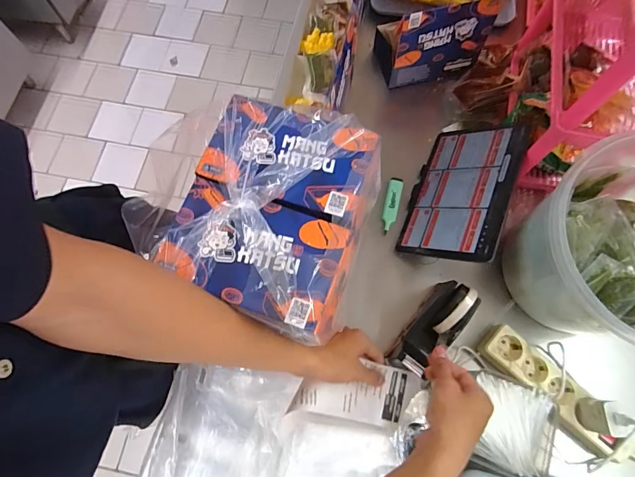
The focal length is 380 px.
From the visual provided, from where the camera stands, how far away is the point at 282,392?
573 millimetres

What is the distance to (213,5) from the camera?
2.106 metres

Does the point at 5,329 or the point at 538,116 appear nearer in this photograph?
the point at 5,329

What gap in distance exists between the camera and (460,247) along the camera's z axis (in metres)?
0.576

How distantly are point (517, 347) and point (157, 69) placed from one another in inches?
81.85

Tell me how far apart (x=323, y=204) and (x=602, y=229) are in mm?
397

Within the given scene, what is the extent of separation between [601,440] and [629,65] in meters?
0.499

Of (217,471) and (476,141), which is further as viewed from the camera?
(476,141)

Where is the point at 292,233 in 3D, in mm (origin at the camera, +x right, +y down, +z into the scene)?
(-25, -5, 382)

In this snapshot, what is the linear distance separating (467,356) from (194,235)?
468 mm

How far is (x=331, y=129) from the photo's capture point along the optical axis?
16.30 inches

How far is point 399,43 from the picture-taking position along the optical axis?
0.670 metres

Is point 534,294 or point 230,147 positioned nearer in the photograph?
point 230,147

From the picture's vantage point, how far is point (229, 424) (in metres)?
0.537

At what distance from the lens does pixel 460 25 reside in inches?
26.28

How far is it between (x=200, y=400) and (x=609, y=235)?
0.626 metres

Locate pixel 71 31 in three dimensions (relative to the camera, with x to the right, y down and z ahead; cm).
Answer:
(-133.0, -112.2, 205.1)

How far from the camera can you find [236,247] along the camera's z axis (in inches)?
14.77

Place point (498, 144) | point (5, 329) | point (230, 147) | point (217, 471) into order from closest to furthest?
point (5, 329) → point (230, 147) → point (217, 471) → point (498, 144)

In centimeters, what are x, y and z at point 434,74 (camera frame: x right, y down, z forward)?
(23.8, -33.1, 76.8)

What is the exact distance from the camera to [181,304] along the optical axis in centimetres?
30.4

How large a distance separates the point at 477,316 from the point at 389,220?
0.235 meters

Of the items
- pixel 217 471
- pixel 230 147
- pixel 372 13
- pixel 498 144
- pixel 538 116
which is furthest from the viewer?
pixel 372 13
